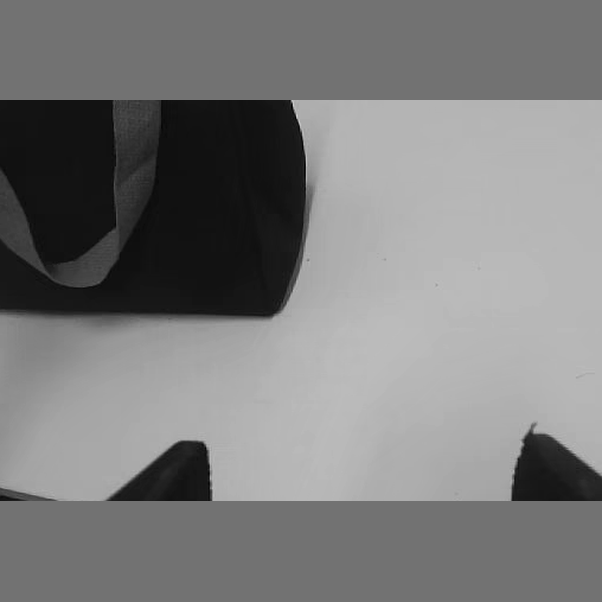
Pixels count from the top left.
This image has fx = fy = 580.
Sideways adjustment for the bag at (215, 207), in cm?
Left: 8.8 cm

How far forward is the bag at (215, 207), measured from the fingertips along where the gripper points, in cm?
27.5 cm

